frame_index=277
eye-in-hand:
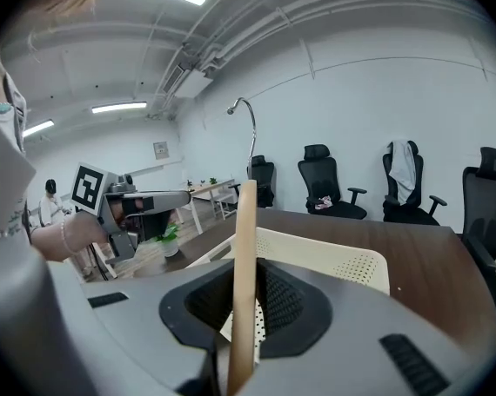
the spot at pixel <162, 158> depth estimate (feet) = 12.8
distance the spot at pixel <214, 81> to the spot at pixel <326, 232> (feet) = 11.4
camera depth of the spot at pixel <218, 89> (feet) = 7.6
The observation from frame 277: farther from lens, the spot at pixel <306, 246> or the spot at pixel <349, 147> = spot at pixel <349, 147>
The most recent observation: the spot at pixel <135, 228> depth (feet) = 0.6
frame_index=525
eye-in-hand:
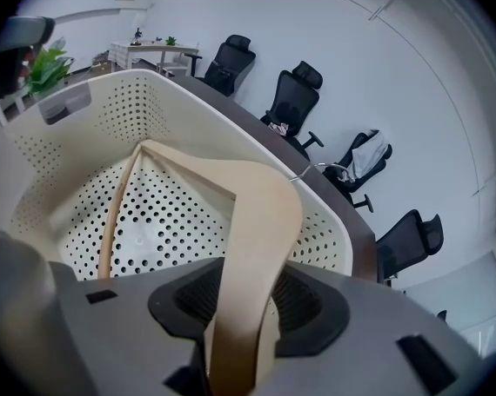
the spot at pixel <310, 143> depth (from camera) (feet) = 4.2
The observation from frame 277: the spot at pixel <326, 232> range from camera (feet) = 1.7
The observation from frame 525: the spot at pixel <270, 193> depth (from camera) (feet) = 0.3
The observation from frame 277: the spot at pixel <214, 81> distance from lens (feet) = 7.6
